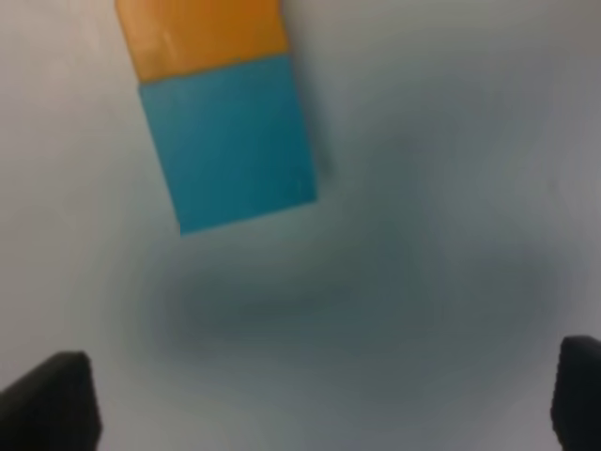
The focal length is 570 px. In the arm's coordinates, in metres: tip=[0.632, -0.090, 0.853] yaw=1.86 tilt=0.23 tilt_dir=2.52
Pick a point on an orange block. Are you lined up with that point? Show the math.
Orange block: pixel (176, 37)
Where the gripper would land: (257, 249)
Gap right in the picture ≈ -0.025 m
Gap up in the picture ≈ 0.068 m
Picture right, in the arm's axes = (cos(yaw), sin(yaw)) = (cos(1.86), sin(1.86)) = (-0.285, 0.958)
Picture up, in the arm's axes = (-sin(yaw), cos(yaw)) = (-0.958, -0.285)
Move = gap right × picture right + gap up × picture up = -0.025 × (-0.285, 0.958) + 0.068 × (-0.958, -0.285) = (-0.058, -0.043) m
Goal = tip + move = (0.632, -0.090) + (-0.058, -0.043) = (0.574, -0.133) m
Distance to move = √((-0.058)² + (-0.043)²) = 0.072 m
Lined up (within 0.02 m)? 0.072 ≥ 0.02, so no
